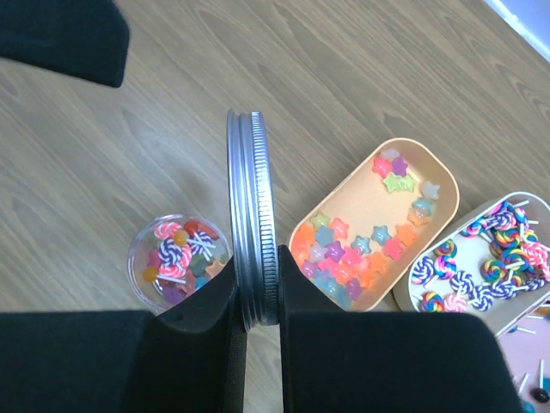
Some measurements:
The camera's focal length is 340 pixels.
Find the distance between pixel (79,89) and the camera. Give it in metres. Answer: 0.353
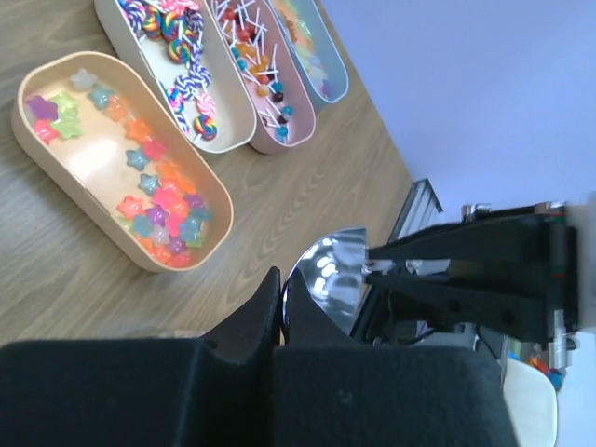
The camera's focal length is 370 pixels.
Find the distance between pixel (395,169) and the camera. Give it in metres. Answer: 0.713
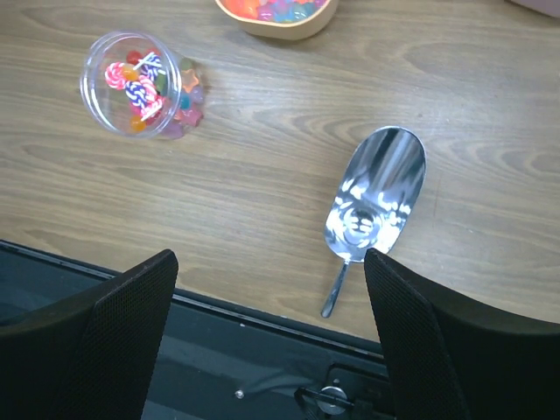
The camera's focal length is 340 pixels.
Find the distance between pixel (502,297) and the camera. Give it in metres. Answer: 0.299
